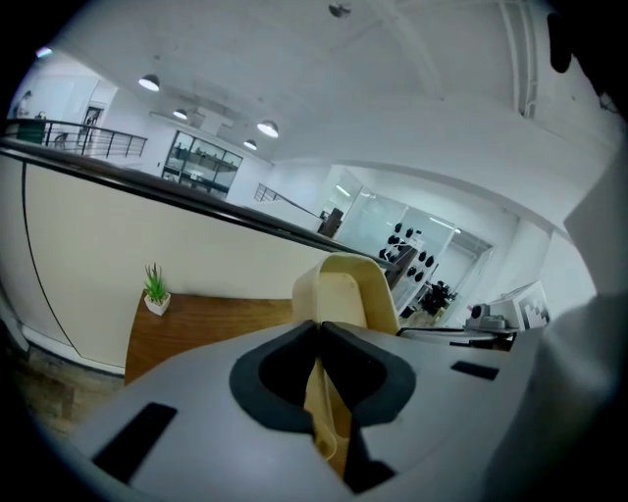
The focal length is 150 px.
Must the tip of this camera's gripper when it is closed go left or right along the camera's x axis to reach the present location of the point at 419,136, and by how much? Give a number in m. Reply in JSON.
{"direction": "right", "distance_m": 1.346}

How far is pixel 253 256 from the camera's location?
0.438m

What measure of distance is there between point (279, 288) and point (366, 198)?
13.968 ft

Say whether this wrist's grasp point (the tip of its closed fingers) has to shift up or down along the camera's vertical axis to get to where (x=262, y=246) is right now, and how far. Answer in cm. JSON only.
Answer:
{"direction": "up", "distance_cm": 6.0}

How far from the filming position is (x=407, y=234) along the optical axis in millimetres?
3157

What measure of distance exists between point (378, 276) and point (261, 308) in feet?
1.484

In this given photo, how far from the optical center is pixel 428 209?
2846 millimetres

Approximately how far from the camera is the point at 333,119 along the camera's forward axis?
284.3 cm

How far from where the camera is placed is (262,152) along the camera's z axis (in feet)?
16.248

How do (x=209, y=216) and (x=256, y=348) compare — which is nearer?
(x=256, y=348)

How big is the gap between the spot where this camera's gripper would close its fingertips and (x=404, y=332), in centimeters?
10.4

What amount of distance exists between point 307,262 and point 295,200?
3592mm

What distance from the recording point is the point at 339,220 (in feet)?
8.223

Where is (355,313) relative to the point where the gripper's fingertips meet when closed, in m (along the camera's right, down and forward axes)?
(0.038, 0.021, 0.050)

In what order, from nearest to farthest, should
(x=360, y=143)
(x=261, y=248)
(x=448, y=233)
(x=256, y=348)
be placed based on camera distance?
(x=256, y=348), (x=261, y=248), (x=360, y=143), (x=448, y=233)

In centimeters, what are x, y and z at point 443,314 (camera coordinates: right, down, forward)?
(319.6, 165.2, 287.0)

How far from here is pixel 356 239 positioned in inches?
160.26

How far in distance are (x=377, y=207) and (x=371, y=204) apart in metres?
0.215

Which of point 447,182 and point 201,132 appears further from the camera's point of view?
point 201,132

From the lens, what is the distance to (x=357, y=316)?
0.159m

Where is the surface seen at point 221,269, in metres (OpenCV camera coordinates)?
(-0.282, 0.061, 0.396)

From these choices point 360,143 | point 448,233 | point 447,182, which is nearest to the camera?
point 447,182

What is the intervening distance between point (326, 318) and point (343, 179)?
4.017m

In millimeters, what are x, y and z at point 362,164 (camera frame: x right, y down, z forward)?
(780, -1418, 2223)

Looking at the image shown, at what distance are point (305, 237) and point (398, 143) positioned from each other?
2.140 metres

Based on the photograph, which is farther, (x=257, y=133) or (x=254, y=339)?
(x=257, y=133)

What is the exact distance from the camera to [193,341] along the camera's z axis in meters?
0.259
